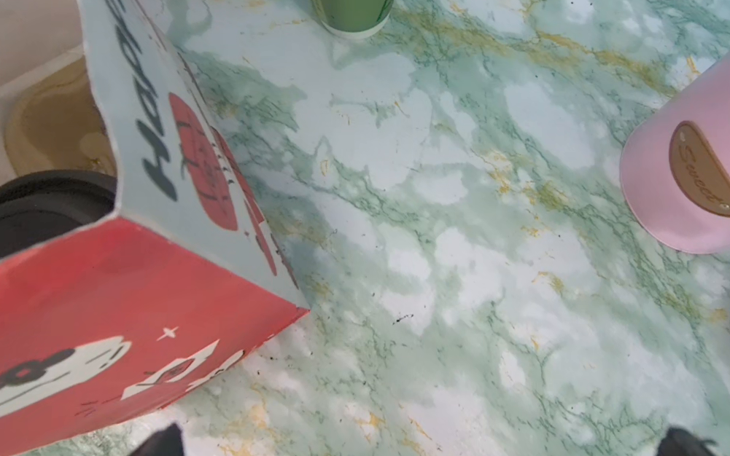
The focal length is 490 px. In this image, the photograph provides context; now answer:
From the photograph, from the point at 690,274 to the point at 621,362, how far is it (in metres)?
0.082

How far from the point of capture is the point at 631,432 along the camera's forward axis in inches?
12.71

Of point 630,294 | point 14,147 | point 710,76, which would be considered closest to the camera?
point 710,76

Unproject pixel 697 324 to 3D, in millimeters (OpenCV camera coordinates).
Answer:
(236, 63, 335)

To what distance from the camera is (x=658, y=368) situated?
330mm

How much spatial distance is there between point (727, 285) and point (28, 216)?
41.6cm

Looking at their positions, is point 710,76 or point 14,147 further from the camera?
point 14,147

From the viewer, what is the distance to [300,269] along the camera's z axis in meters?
0.348

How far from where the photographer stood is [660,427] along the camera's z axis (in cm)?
32.3

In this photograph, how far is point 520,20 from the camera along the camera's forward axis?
38.7 centimetres

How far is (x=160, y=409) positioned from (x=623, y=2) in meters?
0.453

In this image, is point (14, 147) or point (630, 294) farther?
point (630, 294)

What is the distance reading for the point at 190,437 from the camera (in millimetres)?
327

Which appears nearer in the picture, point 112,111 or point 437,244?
point 112,111

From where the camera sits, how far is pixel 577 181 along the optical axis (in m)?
0.357

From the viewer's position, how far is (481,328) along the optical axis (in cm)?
33.7

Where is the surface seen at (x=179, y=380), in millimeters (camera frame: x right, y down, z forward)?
(-83, 64, 237)

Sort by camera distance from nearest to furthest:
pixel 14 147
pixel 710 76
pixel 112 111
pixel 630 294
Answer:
pixel 112 111 < pixel 710 76 < pixel 14 147 < pixel 630 294

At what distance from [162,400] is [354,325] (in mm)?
120

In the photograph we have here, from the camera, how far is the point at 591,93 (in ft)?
1.221

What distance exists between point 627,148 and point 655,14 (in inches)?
5.12

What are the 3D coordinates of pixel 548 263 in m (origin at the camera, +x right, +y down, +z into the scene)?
(0.134, 0.023, 0.346)

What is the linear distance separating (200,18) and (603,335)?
0.378 m
